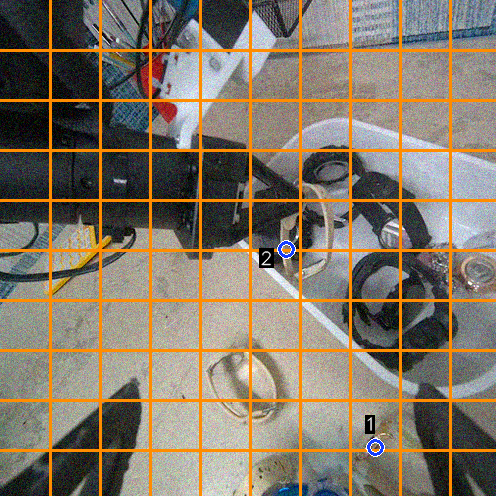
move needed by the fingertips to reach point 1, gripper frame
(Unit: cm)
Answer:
right by 6.9 centimeters, down by 12.1 centimeters and forward by 5.6 centimeters
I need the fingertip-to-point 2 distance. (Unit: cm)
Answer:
about 17.3 centimeters
